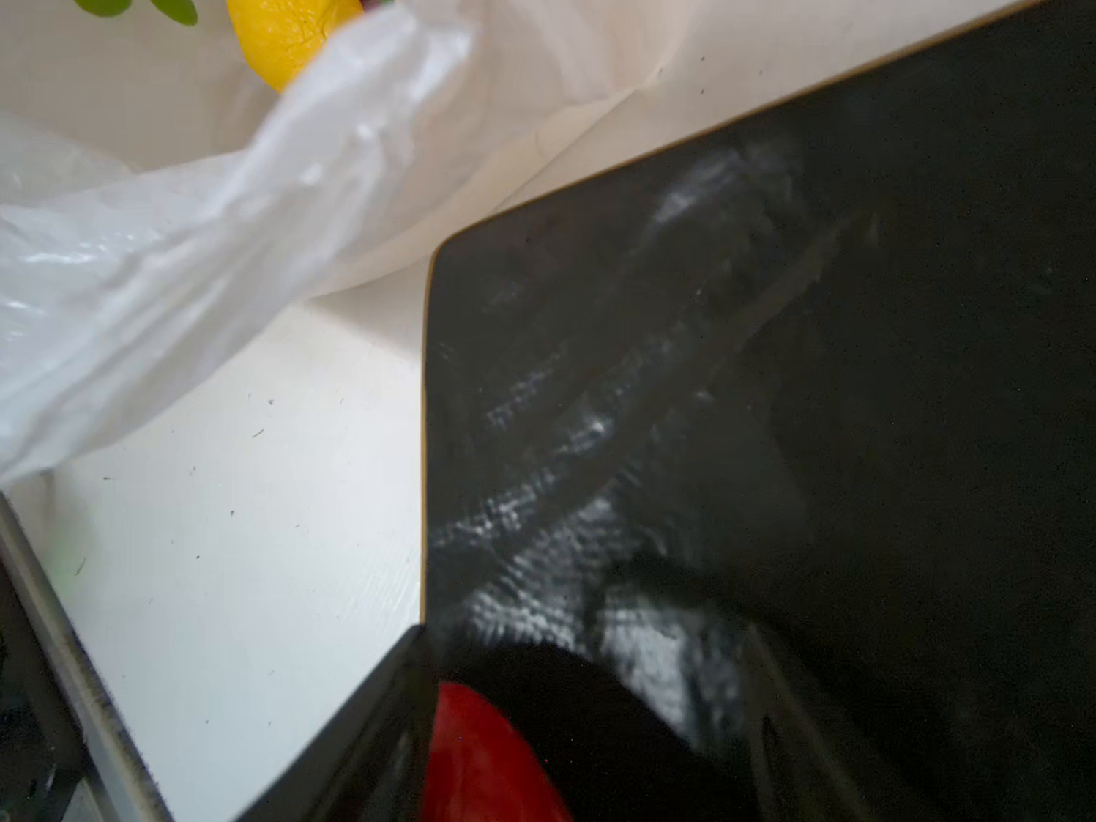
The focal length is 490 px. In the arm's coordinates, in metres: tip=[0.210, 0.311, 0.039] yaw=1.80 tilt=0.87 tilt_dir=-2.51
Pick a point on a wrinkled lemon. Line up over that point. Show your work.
Wrinkled lemon: pixel (287, 3)
Spot straight below the gripper: (618, 636)
Gap right in the picture ≈ -0.120 m
Gap up in the picture ≈ 0.207 m
Picture right, in the arm's axes = (cos(yaw), sin(yaw)) = (cos(1.80), sin(1.80)) = (-0.227, 0.974)
Picture up, in the arm's axes = (-sin(yaw), cos(yaw)) = (-0.974, -0.227)
Move = gap right × picture right + gap up × picture up = -0.120 × (-0.227, 0.974) + 0.207 × (-0.974, -0.227) = (-0.174, -0.164) m
New position = tip + move = (0.210, 0.311) + (-0.174, -0.164) = (0.036, 0.147) m
Length of the move = √((-0.174)² + (-0.164)²) = 0.239 m
Lined up before moving (within 0.02 m)? 0.239 ≥ 0.02, so no
